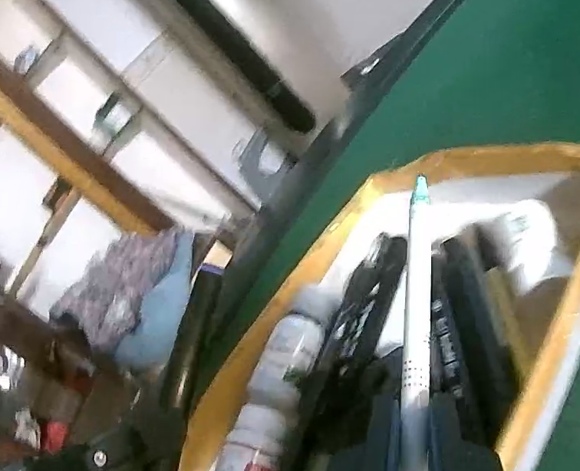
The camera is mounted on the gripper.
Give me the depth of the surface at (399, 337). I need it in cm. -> About 25.5 centimetres
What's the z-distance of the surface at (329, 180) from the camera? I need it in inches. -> About 17.4 inches
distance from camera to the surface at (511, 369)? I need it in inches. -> About 7.4 inches
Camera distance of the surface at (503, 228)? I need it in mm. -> About 221 millimetres
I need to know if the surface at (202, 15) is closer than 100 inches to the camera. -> Yes
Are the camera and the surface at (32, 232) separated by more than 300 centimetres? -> No
